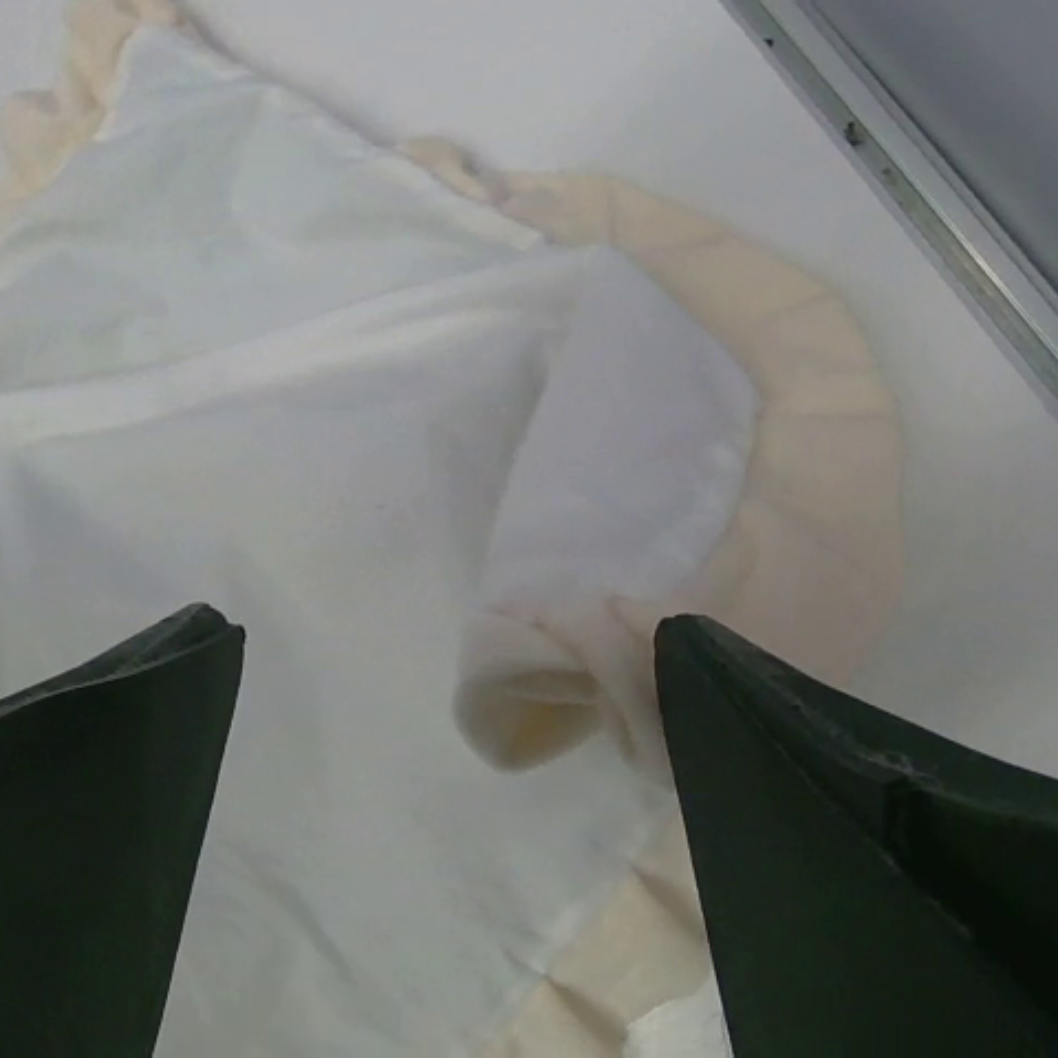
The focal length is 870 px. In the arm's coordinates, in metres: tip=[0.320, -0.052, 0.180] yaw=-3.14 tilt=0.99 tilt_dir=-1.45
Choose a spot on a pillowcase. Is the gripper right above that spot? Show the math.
Pillowcase: pixel (263, 486)
Where the gripper would land: (533, 634)
Offset right in the image ≈ -0.101 m
Offset up in the image ≈ 0.055 m
Image right, in the arm's axes = (cos(yaw), sin(yaw)) = (cos(-3.14), sin(-3.14)) = (-1.000, -0.002)
Image up, in the arm's axes = (-sin(yaw), cos(yaw)) = (0.002, -1.000)
Move = offset right · image right + offset up · image up = -0.101 · (-1.000, -0.002) + 0.055 · (0.002, -1.000) = (0.101, -0.055) m
Target = tip + move = (0.320, -0.052) + (0.101, -0.055) = (0.421, -0.107) m
Distance to move = √(0.101² + (-0.055)²) = 0.115 m
Lined up (within 0.02 m)? 0.115 ≥ 0.02, so no
